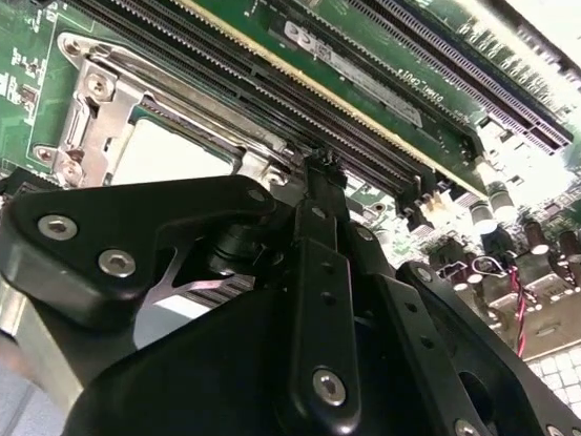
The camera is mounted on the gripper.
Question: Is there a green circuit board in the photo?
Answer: Yes, there is a green circuit board in the photo.

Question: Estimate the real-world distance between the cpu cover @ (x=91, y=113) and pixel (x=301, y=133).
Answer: 7.6 centimetres

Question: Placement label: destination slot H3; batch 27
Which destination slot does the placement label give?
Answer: The label gives destination slot H3.

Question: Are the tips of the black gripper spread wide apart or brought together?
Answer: The tips of the gripper are brought together.

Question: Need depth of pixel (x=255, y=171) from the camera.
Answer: 15.7 centimetres

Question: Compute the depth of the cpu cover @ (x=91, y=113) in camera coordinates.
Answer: 14.7 centimetres

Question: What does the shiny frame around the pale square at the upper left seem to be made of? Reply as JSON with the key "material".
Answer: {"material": "metal"}

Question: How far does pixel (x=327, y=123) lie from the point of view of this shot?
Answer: 14.1 centimetres

